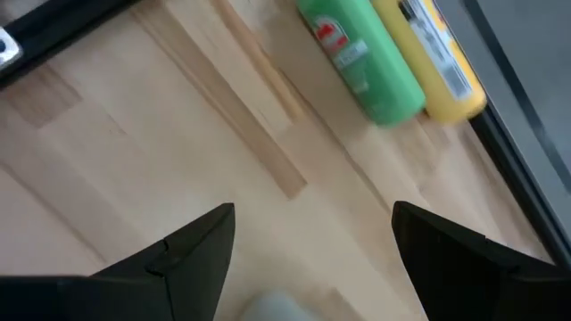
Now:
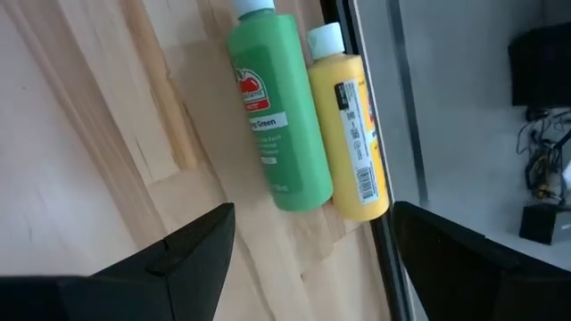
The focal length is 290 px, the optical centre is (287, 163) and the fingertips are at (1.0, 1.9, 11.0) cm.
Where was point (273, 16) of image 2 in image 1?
out of view
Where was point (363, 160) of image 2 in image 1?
[446, 60]
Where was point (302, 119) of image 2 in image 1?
[378, 40]
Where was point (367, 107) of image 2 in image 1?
[433, 10]
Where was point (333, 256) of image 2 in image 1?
[443, 164]
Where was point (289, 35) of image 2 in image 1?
out of view
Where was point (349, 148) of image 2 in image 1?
[428, 54]
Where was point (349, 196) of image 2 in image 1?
[442, 98]
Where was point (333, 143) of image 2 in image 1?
[411, 54]
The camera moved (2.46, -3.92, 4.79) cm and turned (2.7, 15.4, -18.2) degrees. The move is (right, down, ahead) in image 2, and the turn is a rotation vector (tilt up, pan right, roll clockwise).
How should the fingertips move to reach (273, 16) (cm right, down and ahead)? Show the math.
In image 1: out of view, so can't triangulate
Depth ≈ 18.3 cm
Right of the camera = (x - centre x) * depth / focal length = (273 - 287) * 18.3 / 290 = -0.9 cm
Down from the camera = (y - centre y) * depth / focal length = (16 - 163) * 18.3 / 290 = -9.3 cm
Offset = (right, down, depth) - fingertips = (-0.9, -9.3, 18.3) - (1.0, 1.9, 11.0) = (-1.9, -11.2, 7.3) cm
Between the fingers? no
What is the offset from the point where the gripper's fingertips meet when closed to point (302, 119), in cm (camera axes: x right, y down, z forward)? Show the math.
In image 1: (378, 40)
Lens distortion: small
Corrected for the turn = (378, 40) rotated by (-2.7, -15.4, 18.2) degrees = (326, 82)
Parallax in y = 82 - 119 = -37 px
Pixels from centre = 82 - 163 = -81 px
Depth = (focal length * move down - pixels from centre * move ahead) / parallax = (290 * (-3.92) - (-81) * 4.79) / (-37) = (-1136.8 - (-387.99)) / (-37) = -748.81 / (-37) = 20.2 cm
Right of the camera = (x - centre x) * depth / focal length = (302 - 287) * 20.2 / 290 = 1.0 cm
Down from the camera = (y - centre y) * depth / focal length = (119 - 163) * 20.2 / 290 = -3.1 cm
Offset = (right, down, depth) - fingertips = (1.0, -3.1, 20.2) - (1.0, 1.9, 11.0) = (0.0, -5.0, 9.2) cm
Between the fingers? no
